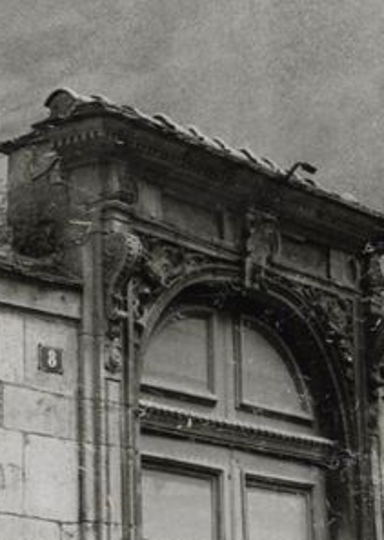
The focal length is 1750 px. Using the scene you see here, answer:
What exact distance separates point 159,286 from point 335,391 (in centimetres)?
156

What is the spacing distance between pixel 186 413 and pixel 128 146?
131 centimetres

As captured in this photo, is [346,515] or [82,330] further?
[346,515]

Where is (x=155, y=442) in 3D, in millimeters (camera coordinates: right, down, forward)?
(-172, 816, 8227)

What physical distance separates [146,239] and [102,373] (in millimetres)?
758

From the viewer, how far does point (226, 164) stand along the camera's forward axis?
8.54 metres

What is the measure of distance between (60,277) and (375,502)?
2555 millimetres

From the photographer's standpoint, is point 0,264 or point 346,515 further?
point 346,515

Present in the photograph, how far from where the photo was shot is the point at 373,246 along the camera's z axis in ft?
31.8

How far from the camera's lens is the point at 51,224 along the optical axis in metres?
8.12

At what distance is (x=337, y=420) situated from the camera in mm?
9328

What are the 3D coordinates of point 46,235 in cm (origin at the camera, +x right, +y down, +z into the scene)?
(-68, -16, 813)

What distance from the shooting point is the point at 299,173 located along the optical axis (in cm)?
920

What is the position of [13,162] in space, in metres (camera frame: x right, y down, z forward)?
(-0.85, -0.51, 8.38)

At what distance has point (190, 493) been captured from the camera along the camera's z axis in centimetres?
841

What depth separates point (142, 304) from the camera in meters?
8.11

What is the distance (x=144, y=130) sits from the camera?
807 centimetres

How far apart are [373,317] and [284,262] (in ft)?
2.45

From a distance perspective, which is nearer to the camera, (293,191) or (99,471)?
(99,471)

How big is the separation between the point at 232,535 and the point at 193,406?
673 mm

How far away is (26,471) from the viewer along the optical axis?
732 centimetres
